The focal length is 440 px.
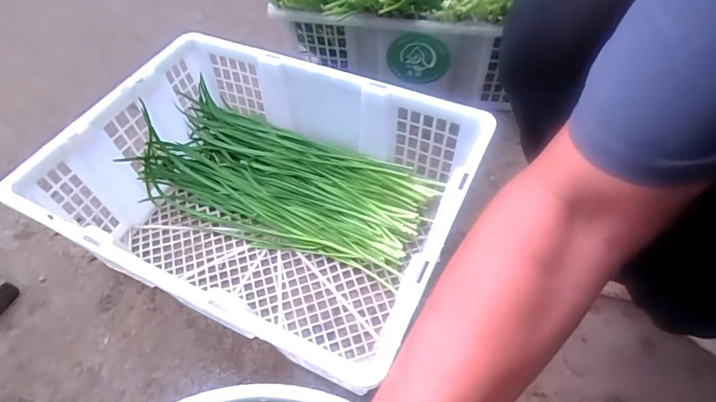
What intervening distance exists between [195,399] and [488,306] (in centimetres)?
30.0

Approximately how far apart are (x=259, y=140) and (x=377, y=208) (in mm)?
213

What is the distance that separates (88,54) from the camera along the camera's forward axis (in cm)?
90.8

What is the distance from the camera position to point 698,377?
485 millimetres

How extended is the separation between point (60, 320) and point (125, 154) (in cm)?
22.7

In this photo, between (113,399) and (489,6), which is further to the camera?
(489,6)

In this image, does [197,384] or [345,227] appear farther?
[345,227]

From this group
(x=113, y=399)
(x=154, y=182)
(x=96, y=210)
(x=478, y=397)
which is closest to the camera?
(x=478, y=397)

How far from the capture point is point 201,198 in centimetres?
64.5

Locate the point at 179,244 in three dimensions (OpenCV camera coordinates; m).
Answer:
(-0.252, 0.062, 0.613)

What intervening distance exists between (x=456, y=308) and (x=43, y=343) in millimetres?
544

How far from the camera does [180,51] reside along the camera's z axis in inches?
24.53

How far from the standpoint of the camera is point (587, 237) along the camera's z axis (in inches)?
8.87

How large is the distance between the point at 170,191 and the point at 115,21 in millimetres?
505

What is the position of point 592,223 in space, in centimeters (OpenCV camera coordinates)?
(11.8, 1.2, 22.3)

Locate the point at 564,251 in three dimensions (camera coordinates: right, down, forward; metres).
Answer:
(0.105, 0.026, 0.224)

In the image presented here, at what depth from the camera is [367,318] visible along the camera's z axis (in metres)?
0.542

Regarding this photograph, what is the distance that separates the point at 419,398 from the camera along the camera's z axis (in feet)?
0.708

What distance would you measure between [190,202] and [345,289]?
27.1 centimetres

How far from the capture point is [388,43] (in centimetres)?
67.5

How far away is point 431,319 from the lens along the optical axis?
0.236 meters

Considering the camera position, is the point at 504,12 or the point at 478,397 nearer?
the point at 478,397

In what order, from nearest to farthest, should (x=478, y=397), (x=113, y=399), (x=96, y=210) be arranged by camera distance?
(x=478, y=397), (x=113, y=399), (x=96, y=210)
